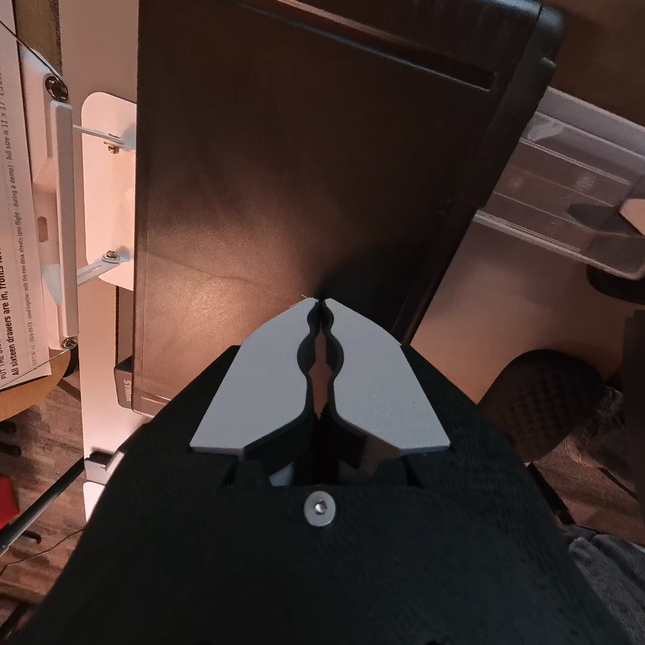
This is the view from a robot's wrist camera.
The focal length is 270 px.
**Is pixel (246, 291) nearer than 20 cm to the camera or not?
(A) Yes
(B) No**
A

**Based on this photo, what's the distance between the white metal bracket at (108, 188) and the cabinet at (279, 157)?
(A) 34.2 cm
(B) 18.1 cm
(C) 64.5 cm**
A

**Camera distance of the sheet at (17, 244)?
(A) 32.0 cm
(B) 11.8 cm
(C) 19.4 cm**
C

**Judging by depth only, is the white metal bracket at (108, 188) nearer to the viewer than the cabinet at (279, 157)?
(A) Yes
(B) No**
B

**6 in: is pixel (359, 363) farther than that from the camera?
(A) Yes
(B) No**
B

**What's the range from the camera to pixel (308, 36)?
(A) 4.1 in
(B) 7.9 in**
A

